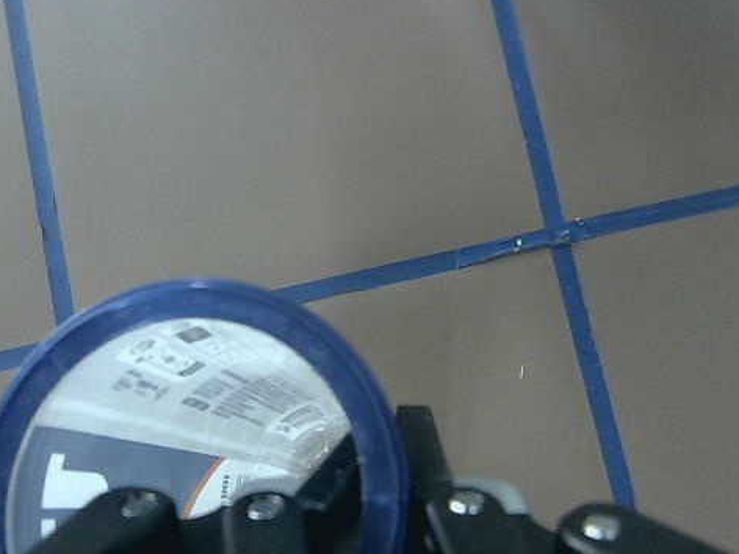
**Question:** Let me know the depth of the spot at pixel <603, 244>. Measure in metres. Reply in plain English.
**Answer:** Depth: 0.358 metres.

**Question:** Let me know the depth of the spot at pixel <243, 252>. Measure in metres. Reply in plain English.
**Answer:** Depth: 0.357 metres.

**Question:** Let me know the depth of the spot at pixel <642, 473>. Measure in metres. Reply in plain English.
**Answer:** Depth: 0.344 metres.

